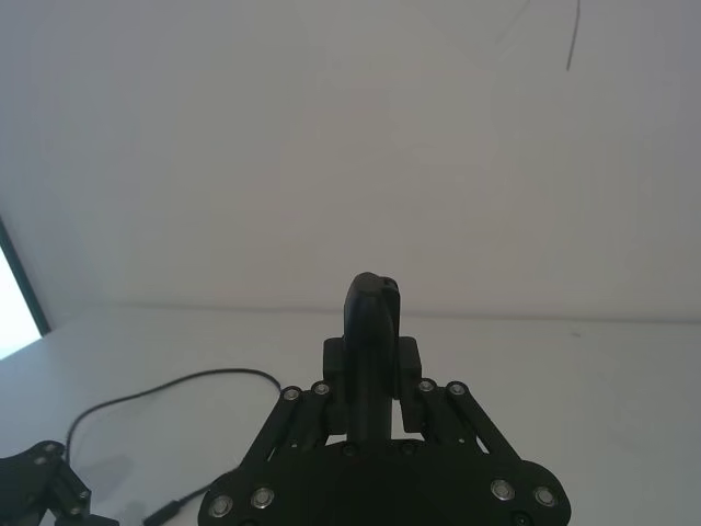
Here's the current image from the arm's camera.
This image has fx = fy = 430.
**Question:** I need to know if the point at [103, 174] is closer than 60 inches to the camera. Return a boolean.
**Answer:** True

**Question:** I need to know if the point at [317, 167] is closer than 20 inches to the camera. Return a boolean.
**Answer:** False

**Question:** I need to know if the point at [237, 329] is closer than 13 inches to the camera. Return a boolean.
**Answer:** False

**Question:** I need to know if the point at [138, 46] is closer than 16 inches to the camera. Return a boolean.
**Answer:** False

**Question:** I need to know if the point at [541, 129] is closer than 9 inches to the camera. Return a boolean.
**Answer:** False

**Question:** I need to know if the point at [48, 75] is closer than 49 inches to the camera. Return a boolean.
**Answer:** True

